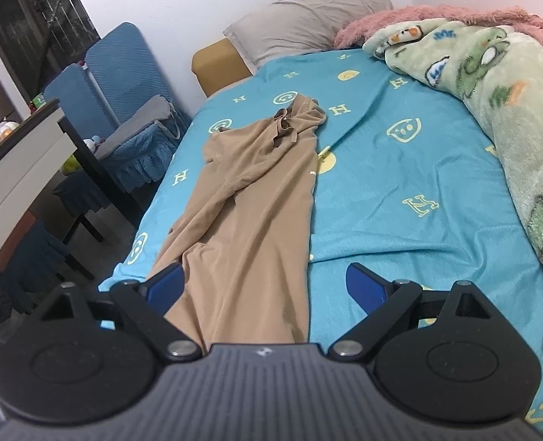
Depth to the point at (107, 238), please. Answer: 141.8 cm, roughly.
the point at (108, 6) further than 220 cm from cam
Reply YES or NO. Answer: NO
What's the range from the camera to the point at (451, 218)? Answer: 31.0 cm, roughly.
